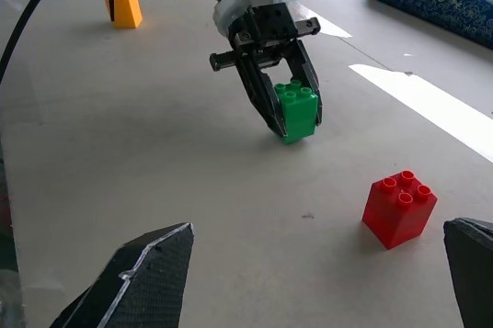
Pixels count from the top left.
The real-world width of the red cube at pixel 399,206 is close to 4.4 cm.
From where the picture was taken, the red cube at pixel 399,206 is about 21.1 cm away.
